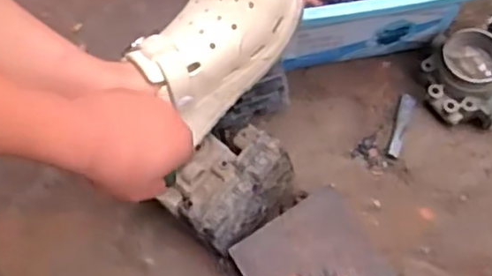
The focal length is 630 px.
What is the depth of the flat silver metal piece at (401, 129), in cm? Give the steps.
Edge pixels: (409, 95), (392, 159)
Actual span ≈ 7.4 cm
Apparent span = √((409 - 392)² + (159 - 95)²) = 66 px
Depth = focal length × actual span / apparent span = 630 × 7.4 / 66 = 70.6 cm
